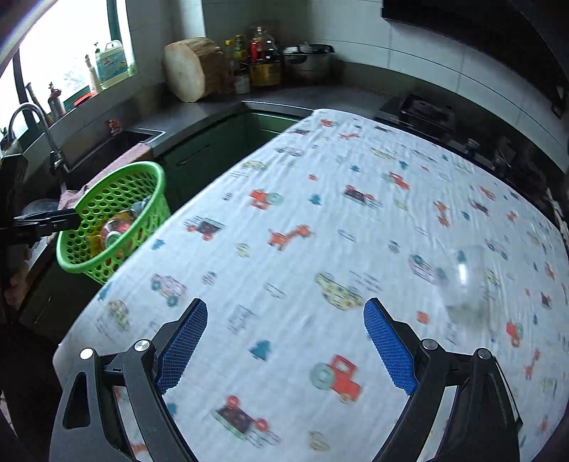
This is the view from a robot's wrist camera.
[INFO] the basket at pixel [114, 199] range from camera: 15 inches
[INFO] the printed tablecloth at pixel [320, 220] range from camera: 10 inches
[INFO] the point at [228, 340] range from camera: 7 inches
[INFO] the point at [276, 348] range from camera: 7 inches
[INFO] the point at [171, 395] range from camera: 6 inches
